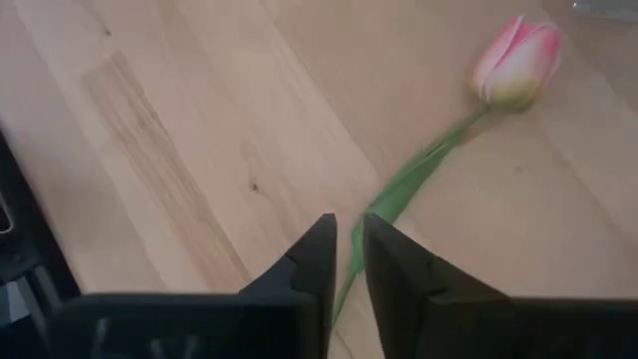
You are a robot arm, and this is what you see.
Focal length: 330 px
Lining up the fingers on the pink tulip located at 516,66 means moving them 95 mm to the right and 52 mm up.
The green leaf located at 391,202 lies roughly 83 mm from the fingertips.
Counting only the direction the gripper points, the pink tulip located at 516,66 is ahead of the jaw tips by 85 mm.
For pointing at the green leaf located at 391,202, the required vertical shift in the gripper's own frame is down.
